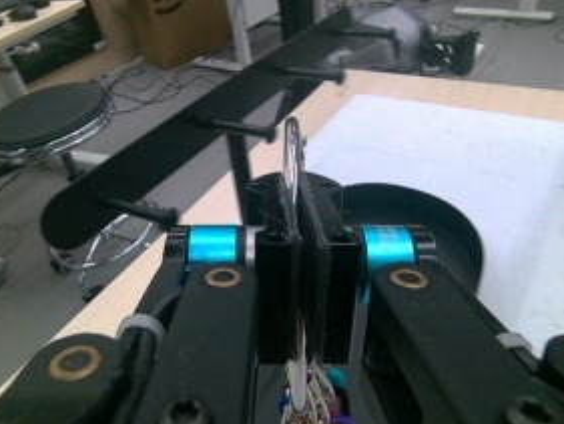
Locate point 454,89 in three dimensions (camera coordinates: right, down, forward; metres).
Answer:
(0.236, -0.168, 0.612)

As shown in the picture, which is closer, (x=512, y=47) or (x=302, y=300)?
(x=302, y=300)

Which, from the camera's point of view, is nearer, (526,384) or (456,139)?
(526,384)

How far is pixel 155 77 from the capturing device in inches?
95.83

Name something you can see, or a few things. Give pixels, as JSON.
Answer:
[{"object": "hook rack", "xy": [227, 117]}, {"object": "key ring", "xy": [292, 155]}]

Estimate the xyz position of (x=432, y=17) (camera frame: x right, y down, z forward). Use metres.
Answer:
(0.870, -1.133, 2.575)

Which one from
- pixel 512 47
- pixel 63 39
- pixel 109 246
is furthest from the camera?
pixel 63 39

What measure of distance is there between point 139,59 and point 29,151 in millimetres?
1979

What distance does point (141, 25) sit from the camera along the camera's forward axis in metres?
2.40

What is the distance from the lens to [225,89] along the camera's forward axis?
218mm

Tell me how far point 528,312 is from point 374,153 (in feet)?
0.76

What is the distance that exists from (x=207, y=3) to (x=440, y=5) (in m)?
1.41

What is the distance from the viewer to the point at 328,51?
0.935 feet

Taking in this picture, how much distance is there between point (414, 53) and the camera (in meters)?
1.89

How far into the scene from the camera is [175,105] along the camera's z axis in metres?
2.12

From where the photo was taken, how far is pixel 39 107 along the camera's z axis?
101.1 cm

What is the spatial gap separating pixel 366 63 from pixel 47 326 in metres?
1.60

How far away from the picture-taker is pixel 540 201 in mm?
408
